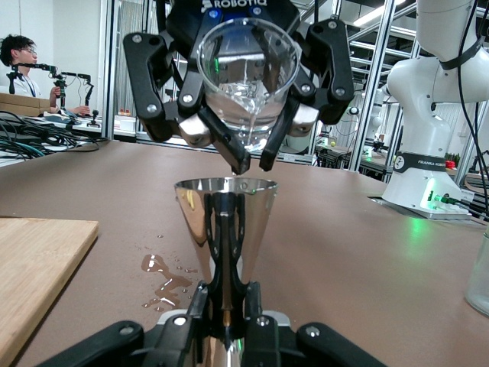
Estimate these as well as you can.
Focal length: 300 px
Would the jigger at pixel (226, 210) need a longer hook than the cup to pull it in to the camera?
no
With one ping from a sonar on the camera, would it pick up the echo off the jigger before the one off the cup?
yes
